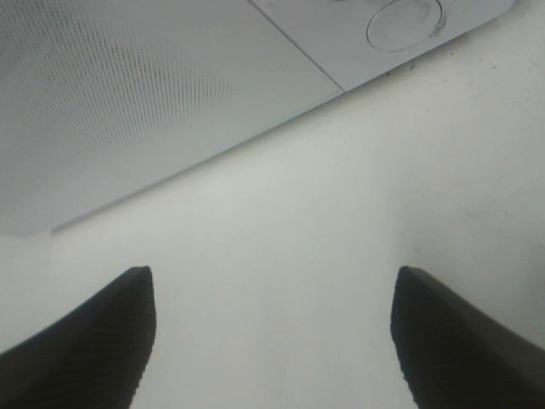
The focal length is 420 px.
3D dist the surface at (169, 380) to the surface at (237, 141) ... 16.8 cm.
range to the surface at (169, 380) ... 29.0 cm.
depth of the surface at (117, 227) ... 37.8 cm.
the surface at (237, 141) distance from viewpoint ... 29.4 cm.
